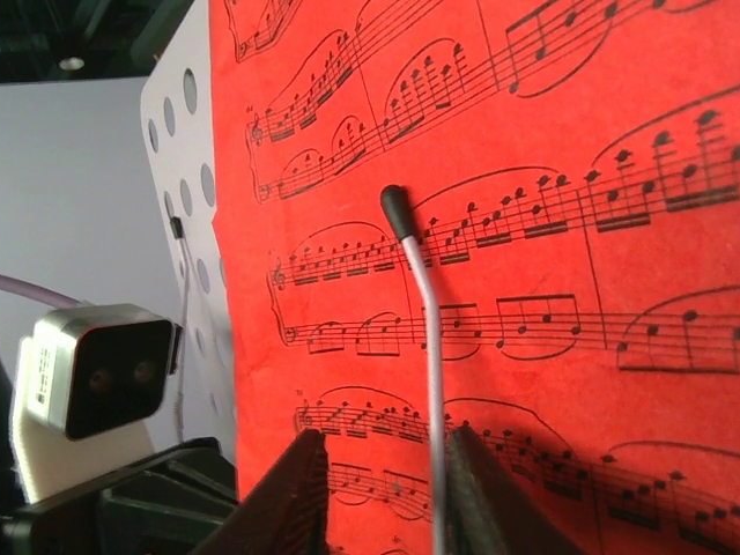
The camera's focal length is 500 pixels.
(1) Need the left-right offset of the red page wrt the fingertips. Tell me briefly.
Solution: Should be 3 centimetres to the right.
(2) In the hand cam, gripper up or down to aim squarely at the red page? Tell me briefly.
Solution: Go up to aim at the red page.
